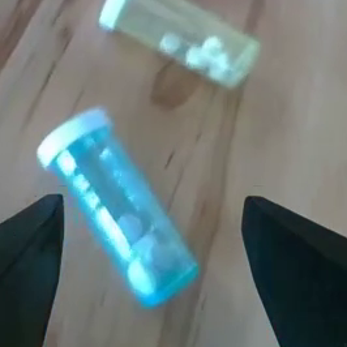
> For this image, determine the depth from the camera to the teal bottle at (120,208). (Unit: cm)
14.0
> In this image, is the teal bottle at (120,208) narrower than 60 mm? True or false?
True
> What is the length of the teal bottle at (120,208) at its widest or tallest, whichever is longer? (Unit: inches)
2.6
